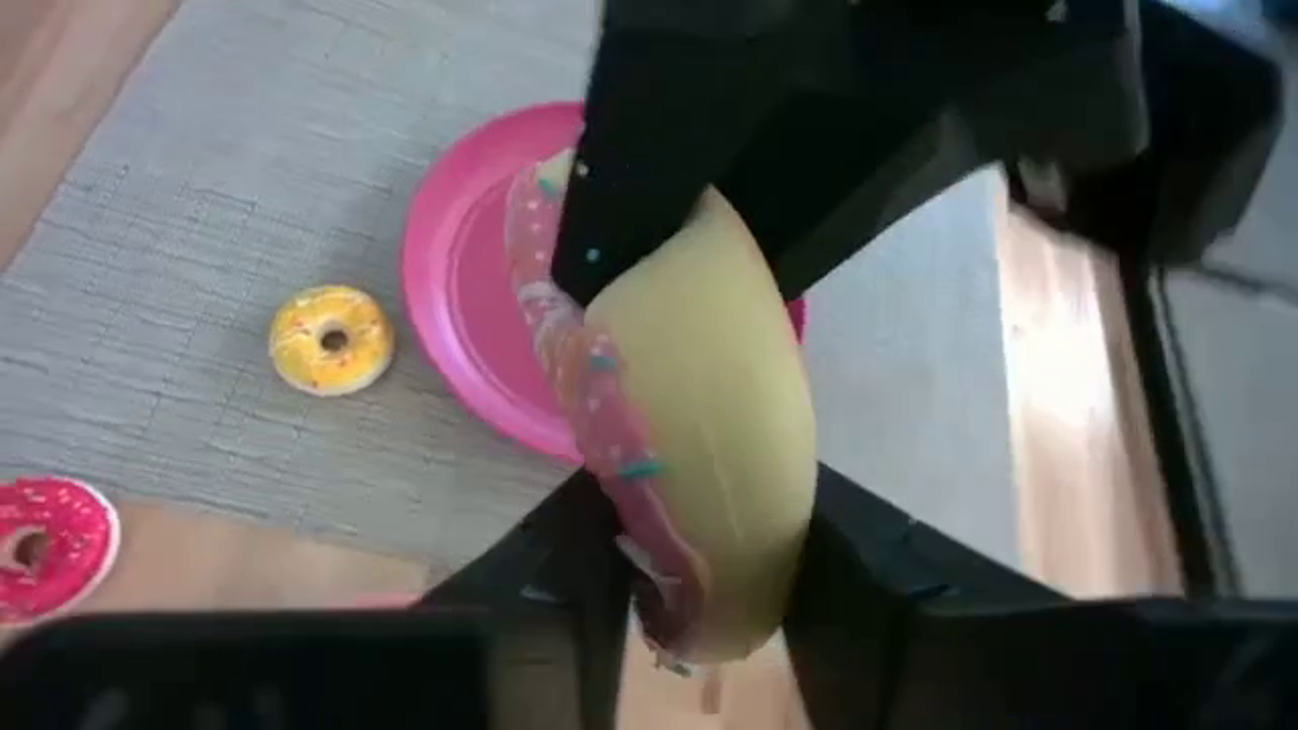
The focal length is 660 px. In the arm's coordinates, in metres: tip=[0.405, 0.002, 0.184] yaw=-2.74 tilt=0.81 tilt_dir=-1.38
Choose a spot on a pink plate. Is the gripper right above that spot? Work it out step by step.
Pink plate: at (475, 337)
Going straight down, the gripper lands at: (707, 477)
Gap right in the picture ≈ -0.051 m
Gap up in the picture ≈ 0.112 m
Picture right, in the arm's axes = (cos(yaw), sin(yaw)) = (cos(-2.74), sin(-2.74)) = (-0.920, -0.391)
Picture up, in the arm's axes = (-sin(yaw), cos(yaw)) = (0.391, -0.920)
Move = gap right · picture right + gap up · picture up = -0.051 · (-0.920, -0.391) + 0.112 · (0.391, -0.920) = (0.091, -0.083) m
Goal = tip + move = (0.405, 0.002) + (0.091, -0.083) = (0.496, -0.081) m
Length of the move = √(0.091² + (-0.083)²) = 0.123 m
Lined up (within 0.02 m)? 0.123 ≥ 0.02, so no
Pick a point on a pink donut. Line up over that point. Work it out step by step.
Pink donut: at (61, 530)
Going straight down, the gripper lands at: (707, 477)
Gap right in the picture ≈ -0.185 m
Gap up in the picture ≈ 0.015 m, ignoring height (the point only appears below the landing spot because of the viewpoint)
Picture right, in the arm's axes = (cos(yaw), sin(yaw)) = (cos(-2.74), sin(-2.74)) = (-0.920, -0.391)
Picture up, in the arm's axes = (-sin(yaw), cos(yaw)) = (0.391, -0.920)
Move = gap right · picture right + gap up · picture up = -0.185 · (-0.920, -0.391) + 0.015 · (0.391, -0.920) = (0.176, 0.059) m
Goal = tip + move = (0.405, 0.002) + (0.176, 0.059) = (0.581, 0.061) m
Length of the move = √(0.176² + 0.059²) = 0.186 m
Lined up already (within 0.02 m)? 0.186 ≥ 0.02, so no
